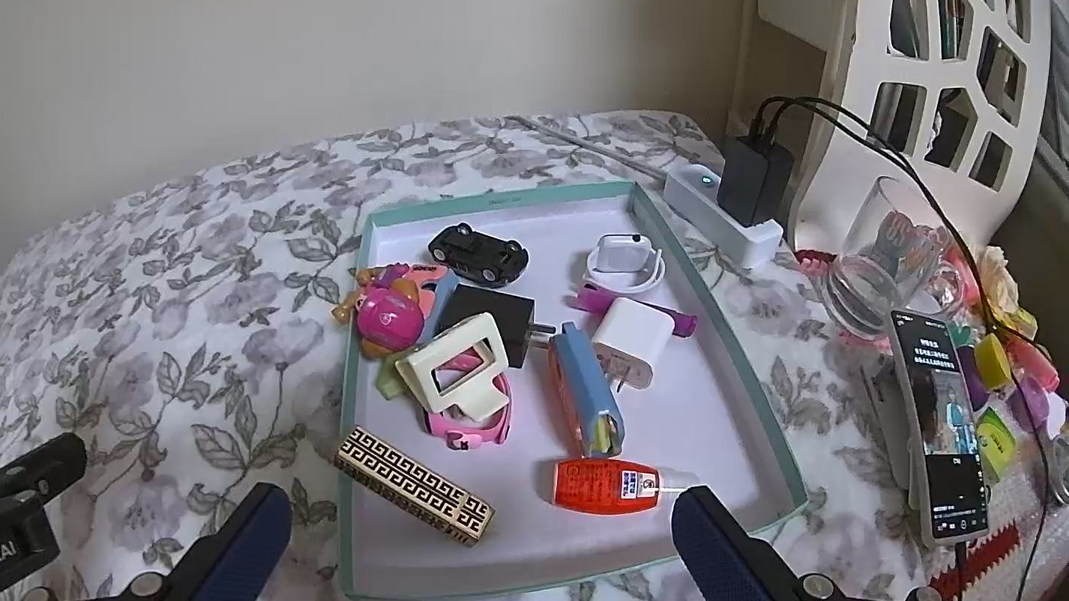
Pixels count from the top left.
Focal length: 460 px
The black adapter at pixel (751, 184) should sit in the middle of the final image. Trimming is not allowed, only adding canvas: which side, right or left?
right
If a tracker's offset is estimated x minus true x (rightward positive), and it put the estimate on the black adapter at pixel (751, 184) when the truth was the black toy car at pixel (479, 252), is the offset negative or positive?
positive
Would a stick that only spans the distance from the camera to the black toy car at pixel (479, 252) be long enough to touch the orange bottle at pixel (601, 484) from the camera?
yes
